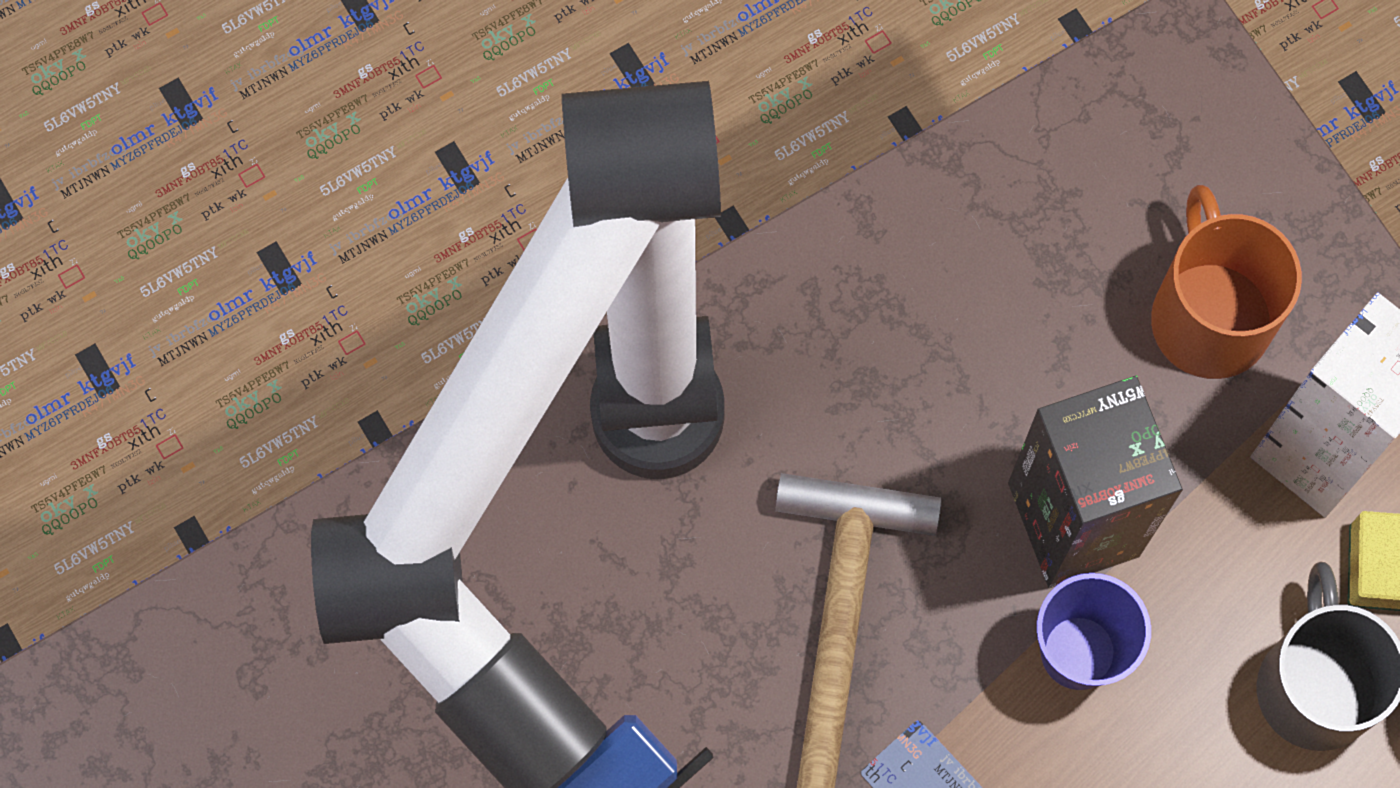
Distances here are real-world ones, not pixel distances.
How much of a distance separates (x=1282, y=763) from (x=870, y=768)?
276 millimetres

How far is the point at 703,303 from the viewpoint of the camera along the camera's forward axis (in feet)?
6.792

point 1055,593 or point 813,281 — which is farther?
point 813,281

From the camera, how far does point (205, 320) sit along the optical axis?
9.268 feet

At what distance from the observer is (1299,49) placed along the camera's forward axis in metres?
2.895

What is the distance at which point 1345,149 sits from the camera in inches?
112.88

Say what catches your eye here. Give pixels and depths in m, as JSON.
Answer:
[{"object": "mug", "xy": [1329, 671], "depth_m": 1.994}, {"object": "cup", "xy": [1092, 631], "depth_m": 2.002}]

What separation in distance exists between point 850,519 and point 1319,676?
333mm

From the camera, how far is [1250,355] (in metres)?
2.010

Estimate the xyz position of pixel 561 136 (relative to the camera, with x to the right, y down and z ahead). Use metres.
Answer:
(-0.134, -0.250, 2.874)

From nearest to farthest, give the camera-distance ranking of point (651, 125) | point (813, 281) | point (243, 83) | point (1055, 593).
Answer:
1. point (651, 125)
2. point (1055, 593)
3. point (813, 281)
4. point (243, 83)

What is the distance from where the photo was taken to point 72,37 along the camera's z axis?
9.526 feet

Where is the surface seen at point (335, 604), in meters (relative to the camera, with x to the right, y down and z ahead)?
(-0.196, 0.113, 1.592)

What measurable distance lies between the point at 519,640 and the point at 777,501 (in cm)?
42.1

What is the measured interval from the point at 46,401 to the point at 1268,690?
1.321 metres

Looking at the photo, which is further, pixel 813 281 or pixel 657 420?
pixel 813 281

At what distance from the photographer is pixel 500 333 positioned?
1541mm

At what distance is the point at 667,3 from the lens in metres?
2.911
